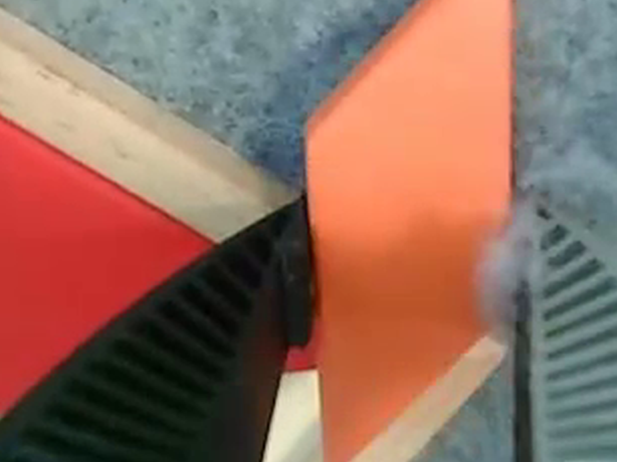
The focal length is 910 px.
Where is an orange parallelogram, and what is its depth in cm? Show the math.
Location: (408, 167)
Opposite edges: (307, 199), (508, 201)
Size in pixels = √((508 - 307)² + (201 - 199)²) = 201 px
True size ≈ 2.5 cm
Depth = focal length · true size / size in pixels = 910 · 2.5 / 201 = 11.3 cm
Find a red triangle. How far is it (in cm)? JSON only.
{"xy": [7, 248], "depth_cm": 12.2}
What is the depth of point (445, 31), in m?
0.107
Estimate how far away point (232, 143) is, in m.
0.125
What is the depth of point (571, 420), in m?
0.084
